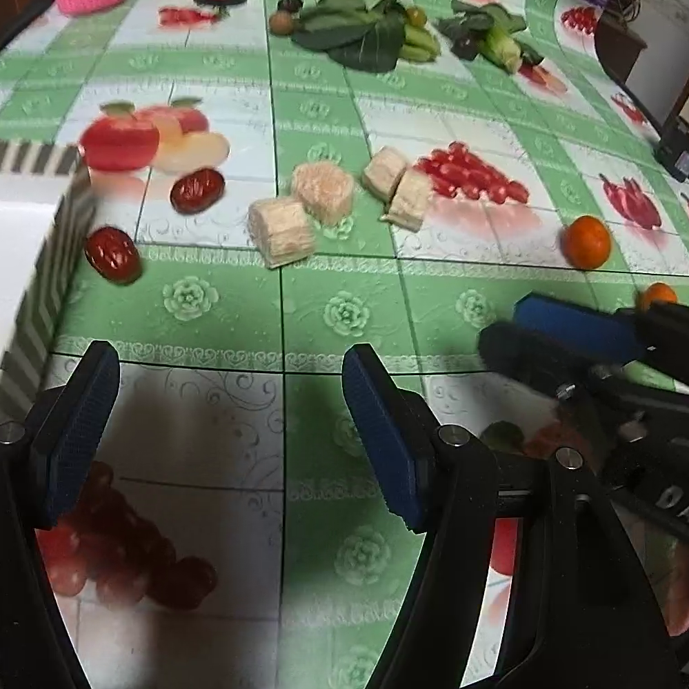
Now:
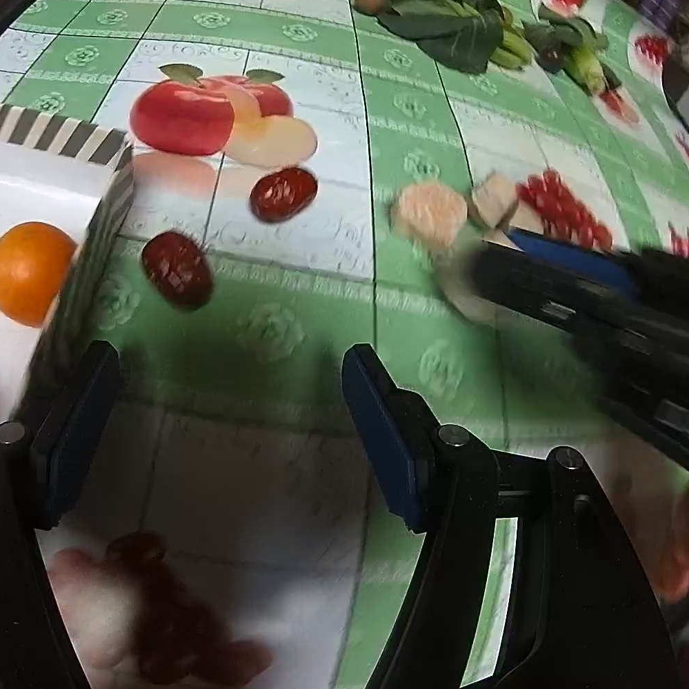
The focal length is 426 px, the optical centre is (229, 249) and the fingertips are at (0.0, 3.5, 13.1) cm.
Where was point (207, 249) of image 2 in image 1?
[138, 240]
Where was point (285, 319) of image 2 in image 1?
[202, 286]
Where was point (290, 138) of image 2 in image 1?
[206, 149]
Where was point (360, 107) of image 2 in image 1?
[268, 116]
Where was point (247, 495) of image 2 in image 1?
[179, 425]
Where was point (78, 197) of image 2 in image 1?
[48, 207]
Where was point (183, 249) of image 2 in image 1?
[114, 238]
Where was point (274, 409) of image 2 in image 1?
[196, 354]
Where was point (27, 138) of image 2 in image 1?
[3, 165]
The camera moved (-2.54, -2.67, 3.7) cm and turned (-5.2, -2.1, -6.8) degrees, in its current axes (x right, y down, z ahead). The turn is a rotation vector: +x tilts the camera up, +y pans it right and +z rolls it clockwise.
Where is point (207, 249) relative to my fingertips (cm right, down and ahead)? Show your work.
Match in image 1: (138, 240)
Lens distortion: small
Without the rotation = (138, 240) rotated by (5.2, 2.1, 6.8) degrees = (158, 192)
Parallax in y = 192 - 249 = -57 px
Pixels from centre = 192 - 249 = -57 px
Depth = (focal length * move down - pixels from centre * move ahead) / parallax = (426 * (-2.67) - (-57) * 3.7) / (-57) = (-1137.42 - (-210.9)) / (-57) = -926.52 / (-57) = 16.3 cm
Right of the camera = (x - centre x) * depth / focal length = (207 - 229) * 16.3 / 426 = -0.8 cm
Down from the camera = (y - centre y) * depth / focal length = (249 - 249) * 16.3 / 426 = 0.0 cm
From the fingertips = (right, down, depth) - fingertips = (-0.8, 0.0, 16.3) - (0.0, 3.5, 13.1) = (-0.8, -3.5, 3.2) cm
Between the fingers? no
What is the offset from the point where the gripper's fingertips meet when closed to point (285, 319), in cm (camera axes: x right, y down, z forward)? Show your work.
Match in image 1: (202, 286)
Lens distortion: small
Without the rotation = (202, 286) rotated by (5.2, 2.1, 6.8) degrees = (216, 245)
Parallax in y = 245 - 319 = -74 px
Pixels from centre = 245 - 249 = -4 px
Depth = (focal length * move down - pixels from centre * move ahead) / parallax = (426 * (-2.67) - (-4) * 3.7) / (-74) = (-1137.42 - (-14.8)) / (-74) = -1122.62 / (-74) = 15.2 cm
Right of the camera = (x - centre x) * depth / focal length = (285 - 229) * 15.2 / 426 = 2.0 cm
Down from the camera = (y - centre y) * depth / focal length = (319 - 249) * 15.2 / 426 = 2.5 cm
From the fingertips = (right, down, depth) - fingertips = (2.0, 2.5, 15.2) - (0.0, 3.5, 13.1) = (2.0, -1.0, 2.1) cm
Between the fingers? no
